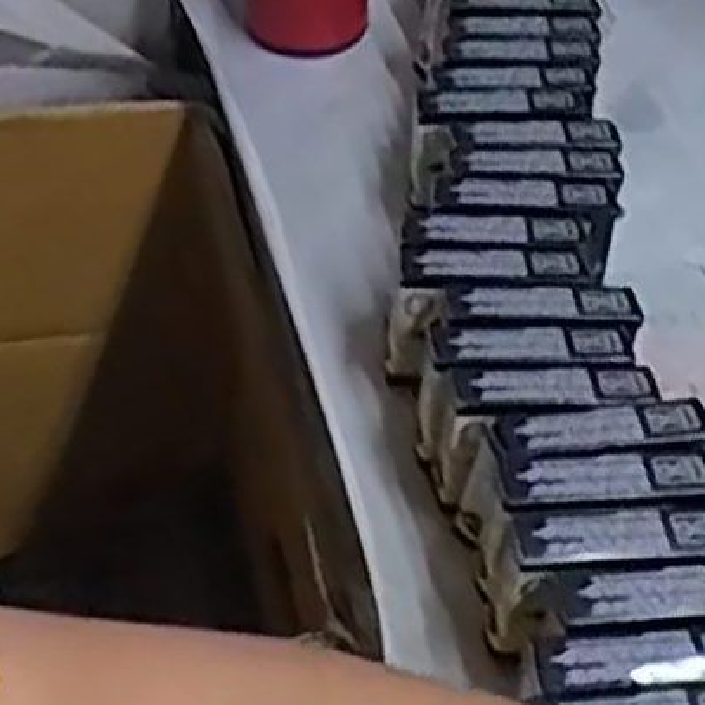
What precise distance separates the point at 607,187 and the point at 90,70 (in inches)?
12.87

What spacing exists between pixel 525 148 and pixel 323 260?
0.325 ft

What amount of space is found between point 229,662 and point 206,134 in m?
0.478

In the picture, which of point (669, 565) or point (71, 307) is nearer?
point (669, 565)

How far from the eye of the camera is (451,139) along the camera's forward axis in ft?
1.908

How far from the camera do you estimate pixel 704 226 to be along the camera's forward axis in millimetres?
628

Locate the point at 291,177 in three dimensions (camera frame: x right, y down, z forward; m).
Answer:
(-0.027, -0.080, 0.622)

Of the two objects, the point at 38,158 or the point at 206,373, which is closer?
the point at 38,158

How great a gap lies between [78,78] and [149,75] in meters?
0.044

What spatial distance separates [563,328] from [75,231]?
34.5 cm

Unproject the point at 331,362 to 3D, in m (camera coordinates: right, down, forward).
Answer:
(-0.008, 0.004, 0.550)

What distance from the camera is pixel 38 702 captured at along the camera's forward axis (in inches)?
10.51

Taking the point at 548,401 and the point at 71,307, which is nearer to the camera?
the point at 548,401

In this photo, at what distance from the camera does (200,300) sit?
2.688 ft

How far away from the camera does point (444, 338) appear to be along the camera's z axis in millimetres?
489

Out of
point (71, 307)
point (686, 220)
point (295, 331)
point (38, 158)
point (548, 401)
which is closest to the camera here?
point (548, 401)

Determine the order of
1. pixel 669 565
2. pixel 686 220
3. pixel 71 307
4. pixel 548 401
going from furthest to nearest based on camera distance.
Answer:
pixel 71 307 > pixel 686 220 > pixel 548 401 > pixel 669 565

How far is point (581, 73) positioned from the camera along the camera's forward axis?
61.9 cm

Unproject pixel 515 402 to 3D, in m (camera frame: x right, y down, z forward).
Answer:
(0.055, 0.017, 0.463)

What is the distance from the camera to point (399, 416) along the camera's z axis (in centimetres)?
53.9

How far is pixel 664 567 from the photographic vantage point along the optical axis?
42.0cm

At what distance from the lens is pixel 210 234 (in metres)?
0.785

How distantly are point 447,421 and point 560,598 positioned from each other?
0.082 m
